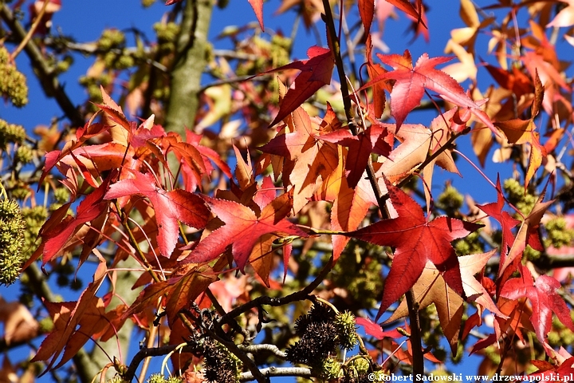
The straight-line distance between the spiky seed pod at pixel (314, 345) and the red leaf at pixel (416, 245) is 3.8 inches.
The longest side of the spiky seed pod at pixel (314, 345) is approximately 1.4 inches.
